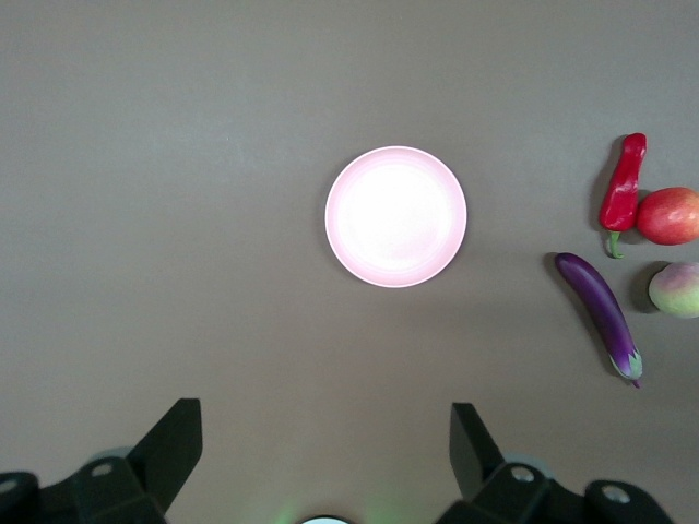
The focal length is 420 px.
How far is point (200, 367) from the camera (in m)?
0.67
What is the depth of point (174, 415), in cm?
13.5
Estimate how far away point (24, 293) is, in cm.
65.4
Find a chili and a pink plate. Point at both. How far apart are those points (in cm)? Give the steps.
Chili: at (617, 213), depth ≈ 58.2 cm
Pink plate: at (397, 202), depth ≈ 60.8 cm
Offset in the image plane ≈ 30.4 cm
Depth offset = 60.8 - 58.2 = 2.6 cm
Total distance = sqrt(offset in the image plane^2 + depth offset^2) = sqrt(30.4^2 + 2.6^2) = 30.5 cm
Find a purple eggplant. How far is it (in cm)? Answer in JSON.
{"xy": [601, 302], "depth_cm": 60.0}
